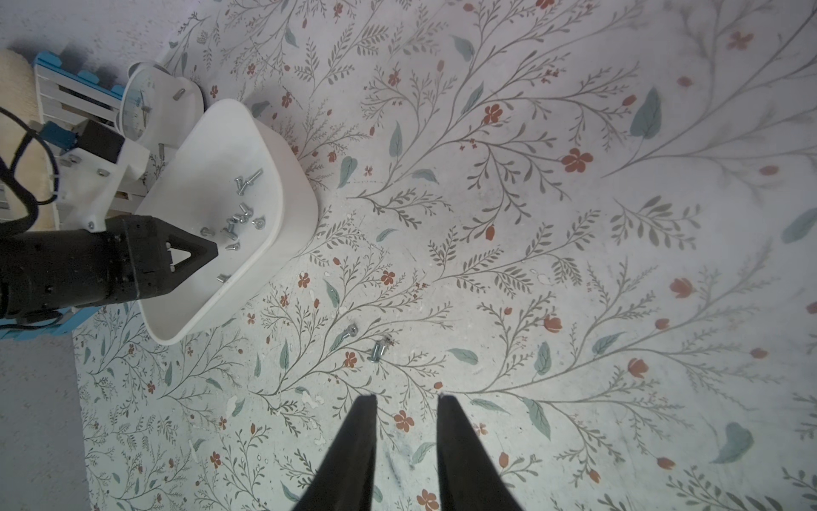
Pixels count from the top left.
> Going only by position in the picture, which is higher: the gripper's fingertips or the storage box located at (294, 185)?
In the picture, the storage box located at (294, 185) appears higher than the gripper's fingertips.
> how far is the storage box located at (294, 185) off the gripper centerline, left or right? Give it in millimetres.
107 millimetres left, approximately.
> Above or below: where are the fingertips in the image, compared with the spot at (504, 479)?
The fingertips appear above the spot at (504, 479) in the image.
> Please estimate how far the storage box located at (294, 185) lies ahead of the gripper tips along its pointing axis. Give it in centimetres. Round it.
I'd say 20 centimetres.
